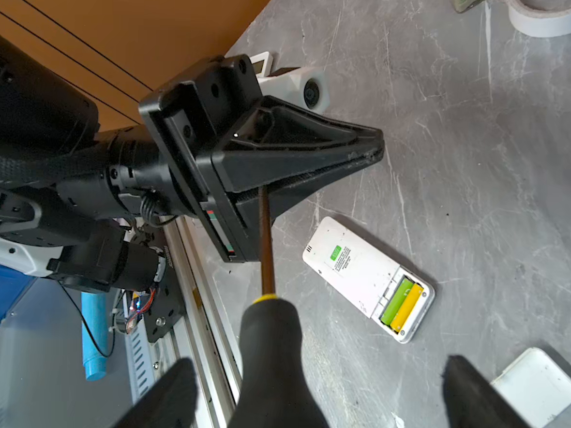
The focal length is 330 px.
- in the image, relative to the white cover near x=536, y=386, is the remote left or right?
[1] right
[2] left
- 2
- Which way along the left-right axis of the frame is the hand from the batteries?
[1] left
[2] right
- 1
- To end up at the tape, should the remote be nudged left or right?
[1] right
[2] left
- 1
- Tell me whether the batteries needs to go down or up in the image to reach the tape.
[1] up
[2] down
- 1
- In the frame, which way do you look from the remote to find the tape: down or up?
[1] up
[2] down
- 1
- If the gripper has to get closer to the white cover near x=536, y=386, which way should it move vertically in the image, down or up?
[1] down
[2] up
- 1
